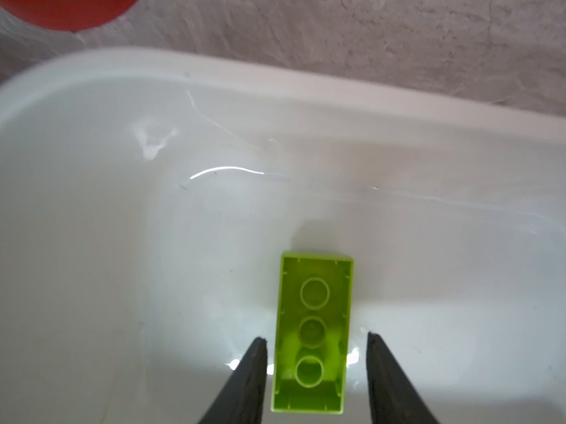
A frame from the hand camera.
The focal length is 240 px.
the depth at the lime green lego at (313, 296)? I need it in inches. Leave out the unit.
4.1

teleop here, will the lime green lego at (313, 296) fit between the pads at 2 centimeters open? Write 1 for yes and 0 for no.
0

